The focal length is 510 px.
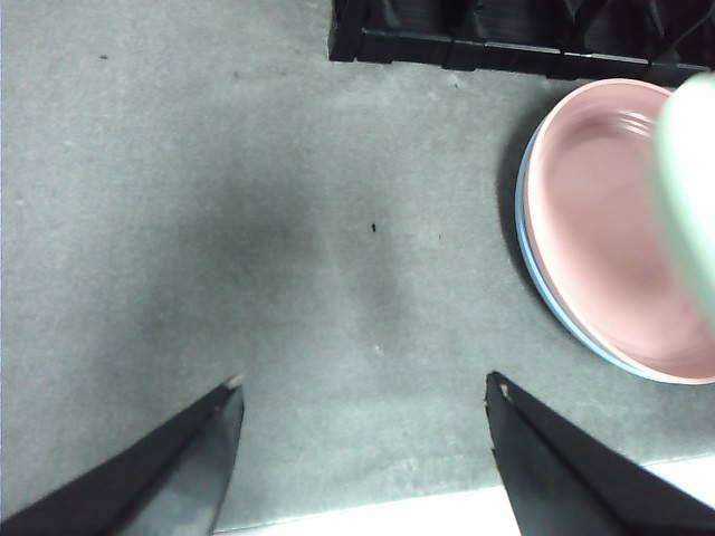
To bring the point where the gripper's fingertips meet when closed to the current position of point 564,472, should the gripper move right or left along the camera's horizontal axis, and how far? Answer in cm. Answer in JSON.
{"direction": "right", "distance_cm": 3.1}

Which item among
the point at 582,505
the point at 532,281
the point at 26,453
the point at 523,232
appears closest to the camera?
the point at 582,505

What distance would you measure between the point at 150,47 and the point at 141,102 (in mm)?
36

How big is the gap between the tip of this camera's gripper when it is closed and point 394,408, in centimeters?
16.6

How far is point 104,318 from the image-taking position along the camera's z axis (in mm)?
255

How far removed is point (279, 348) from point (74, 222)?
0.406 feet

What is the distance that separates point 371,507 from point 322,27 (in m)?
0.290

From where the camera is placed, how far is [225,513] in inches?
9.73

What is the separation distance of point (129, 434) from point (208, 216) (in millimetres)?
118

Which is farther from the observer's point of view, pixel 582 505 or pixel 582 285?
pixel 582 285

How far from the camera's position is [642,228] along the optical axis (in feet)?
1.152

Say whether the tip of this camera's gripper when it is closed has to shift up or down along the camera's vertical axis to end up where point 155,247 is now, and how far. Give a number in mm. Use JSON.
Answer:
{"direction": "up", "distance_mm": 41}

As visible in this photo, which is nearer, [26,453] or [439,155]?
[26,453]

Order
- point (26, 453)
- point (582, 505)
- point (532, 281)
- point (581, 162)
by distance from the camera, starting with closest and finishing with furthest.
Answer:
1. point (582, 505)
2. point (26, 453)
3. point (532, 281)
4. point (581, 162)

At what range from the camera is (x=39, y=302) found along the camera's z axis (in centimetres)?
24.9

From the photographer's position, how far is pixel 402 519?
0.878 feet

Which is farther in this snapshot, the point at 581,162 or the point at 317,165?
the point at 581,162

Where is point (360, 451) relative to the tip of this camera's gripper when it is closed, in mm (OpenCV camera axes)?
(-4, 68, 148)

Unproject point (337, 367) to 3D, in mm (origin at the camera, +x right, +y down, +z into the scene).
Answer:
(-15, 55, 279)

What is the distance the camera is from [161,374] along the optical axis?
25.5 centimetres

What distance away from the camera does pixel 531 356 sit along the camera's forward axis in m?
0.311

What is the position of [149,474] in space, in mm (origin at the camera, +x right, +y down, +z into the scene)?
(-34, 33, 81)

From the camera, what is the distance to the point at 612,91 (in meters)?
0.340

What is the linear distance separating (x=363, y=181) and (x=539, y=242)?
0.109 metres

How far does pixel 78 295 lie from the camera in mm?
254

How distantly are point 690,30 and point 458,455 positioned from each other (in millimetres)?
322

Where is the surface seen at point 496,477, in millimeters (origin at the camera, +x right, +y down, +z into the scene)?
(73, 117, 286)
